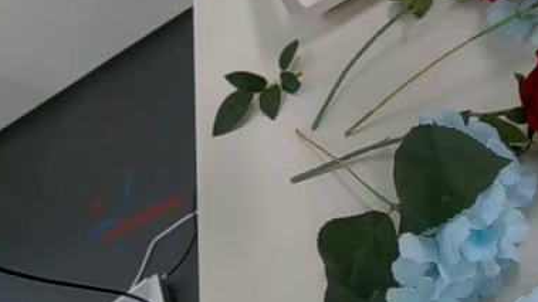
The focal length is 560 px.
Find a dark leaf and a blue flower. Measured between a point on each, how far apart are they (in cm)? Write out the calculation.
Dark leaf: at (433, 176), depth ~ 41.4 cm
Blue flower: at (450, 271), depth ~ 39.6 cm
Gap in the image plane ~ 6.8 cm
Depth gap = 41.4 - 39.6 = 1.8 cm
Straight-line distance = sqrt(gap in the image plane**2 + depth gap**2) = sqrt(6.8**2 + 1.8**2) = 7.0 cm
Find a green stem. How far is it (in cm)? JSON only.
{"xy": [338, 81], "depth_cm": 66.2}
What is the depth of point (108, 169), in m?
2.43
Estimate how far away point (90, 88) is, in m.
3.00
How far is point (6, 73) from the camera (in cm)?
300.9
